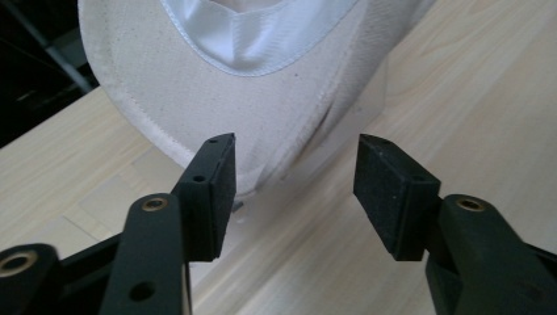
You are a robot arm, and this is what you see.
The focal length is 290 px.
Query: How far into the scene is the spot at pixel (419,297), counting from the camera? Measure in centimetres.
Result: Around 16.2 cm.
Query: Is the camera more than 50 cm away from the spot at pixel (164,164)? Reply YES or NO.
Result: NO.
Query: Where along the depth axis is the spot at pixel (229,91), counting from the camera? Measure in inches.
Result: Around 6.6 in.
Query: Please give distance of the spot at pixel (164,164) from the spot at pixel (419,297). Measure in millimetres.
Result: Around 183 mm.
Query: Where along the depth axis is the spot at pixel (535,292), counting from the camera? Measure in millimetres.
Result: Around 50 mm.
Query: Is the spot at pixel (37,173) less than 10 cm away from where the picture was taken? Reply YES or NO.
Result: NO.
